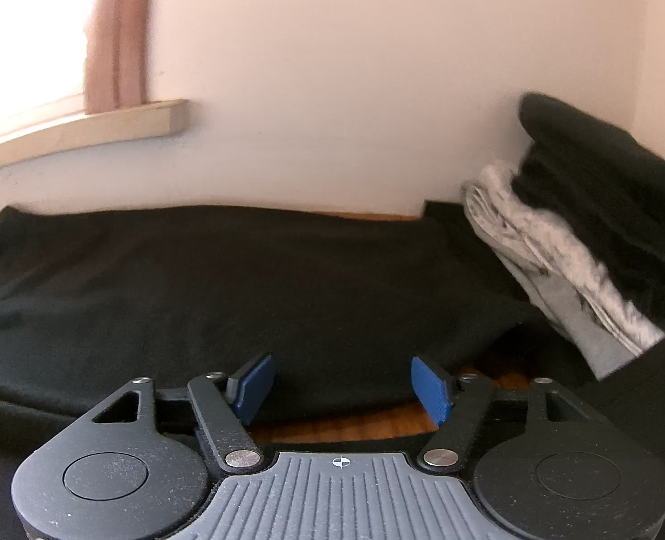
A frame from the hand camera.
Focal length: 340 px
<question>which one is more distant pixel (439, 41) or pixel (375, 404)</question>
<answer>pixel (439, 41)</answer>
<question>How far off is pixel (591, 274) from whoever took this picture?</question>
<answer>18.4 cm</answer>
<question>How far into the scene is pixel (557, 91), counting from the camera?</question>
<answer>27.2 cm</answer>
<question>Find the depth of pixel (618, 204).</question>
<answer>16.2 cm</answer>
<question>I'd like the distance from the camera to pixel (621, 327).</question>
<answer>15.0 cm</answer>
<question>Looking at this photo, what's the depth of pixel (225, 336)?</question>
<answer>16.9 cm</answer>
